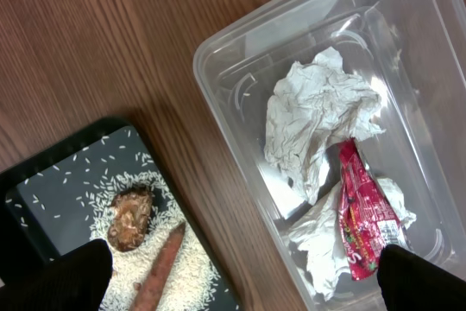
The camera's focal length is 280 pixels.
How far must the end effector travel sideways and vertically to aim directly at the brown stick? Roughly is fine.
101 millimeters to the left and 185 millimeters down to line up with the brown stick.
Estimate how far the black tray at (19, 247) sits to the left or right of the gripper tips. Roughly is fine.
Looks like 242 millimeters to the left.
If I'm looking through this camera, how far away is the black tray? Roughly is fine.
Around 296 millimeters.
